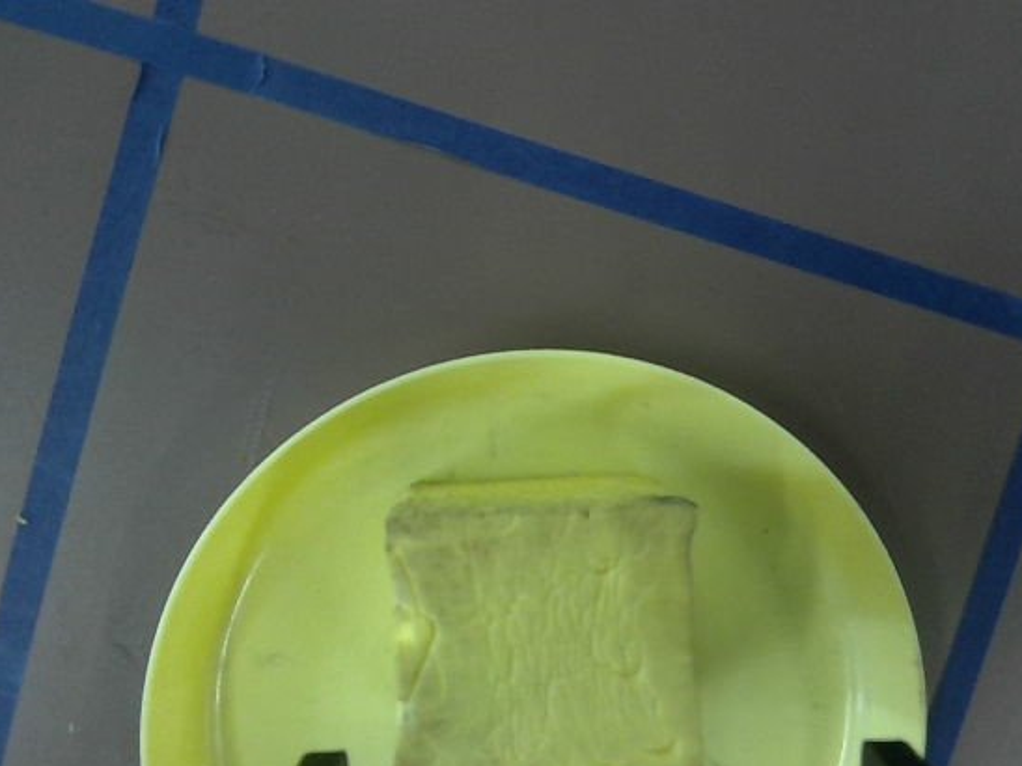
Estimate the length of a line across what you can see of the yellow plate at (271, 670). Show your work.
True span ≈ 18.1 cm
Edges: (161, 622), (911, 622)
Apparent span = 911 - 161 = 750 px
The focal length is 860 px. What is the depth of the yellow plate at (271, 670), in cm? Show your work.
Distance = focal length × true span / apparent span = 860 × 18.1 / 750 = 20.8 cm
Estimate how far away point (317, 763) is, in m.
0.139
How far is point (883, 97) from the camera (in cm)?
22.0
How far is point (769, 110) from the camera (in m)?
0.218
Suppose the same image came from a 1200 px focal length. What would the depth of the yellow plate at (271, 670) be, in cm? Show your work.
Distance = focal length × true span / apparent span = 1200 × 18.1 / 750 = 29.0 cm
